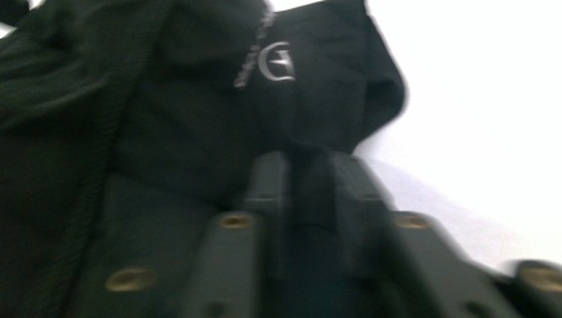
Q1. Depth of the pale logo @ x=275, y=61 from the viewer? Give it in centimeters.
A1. 15.9 cm

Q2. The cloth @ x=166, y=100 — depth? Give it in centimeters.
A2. 15.0 cm

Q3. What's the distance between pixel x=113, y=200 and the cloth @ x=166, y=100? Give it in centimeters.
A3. 5.8 cm

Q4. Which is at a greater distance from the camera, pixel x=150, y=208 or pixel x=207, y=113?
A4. Pixel x=207, y=113

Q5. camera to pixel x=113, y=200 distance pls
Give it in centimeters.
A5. 12.0 cm

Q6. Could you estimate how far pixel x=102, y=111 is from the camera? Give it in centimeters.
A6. 14.7 cm

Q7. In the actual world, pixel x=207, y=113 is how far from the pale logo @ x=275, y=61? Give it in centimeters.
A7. 4.7 cm

